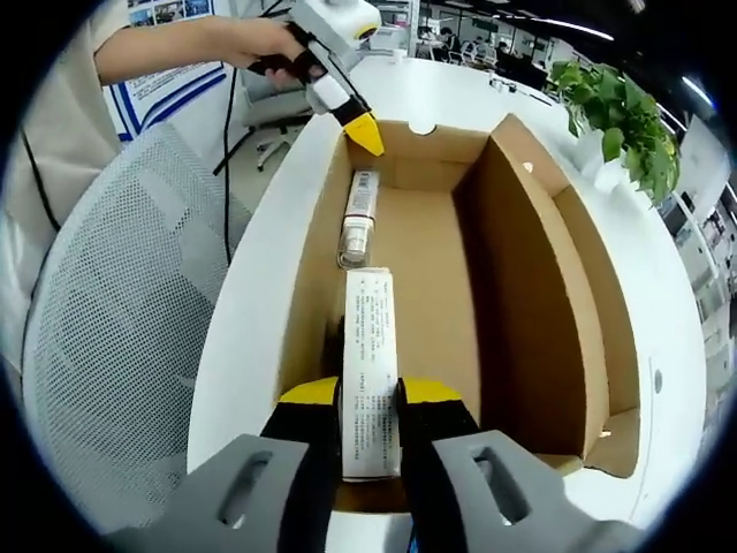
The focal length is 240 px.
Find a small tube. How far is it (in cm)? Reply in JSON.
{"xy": [354, 250], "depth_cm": 20.4}
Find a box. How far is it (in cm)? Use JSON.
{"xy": [510, 308], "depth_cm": 16.8}
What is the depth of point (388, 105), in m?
0.453
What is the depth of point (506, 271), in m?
0.181
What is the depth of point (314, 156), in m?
0.327
